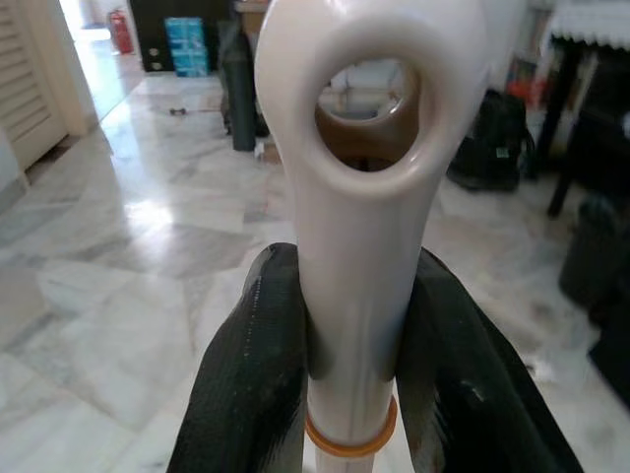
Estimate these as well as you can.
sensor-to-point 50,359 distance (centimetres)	99.4
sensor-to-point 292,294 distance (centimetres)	7.0
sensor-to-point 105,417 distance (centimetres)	87.6
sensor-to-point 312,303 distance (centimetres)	7.1
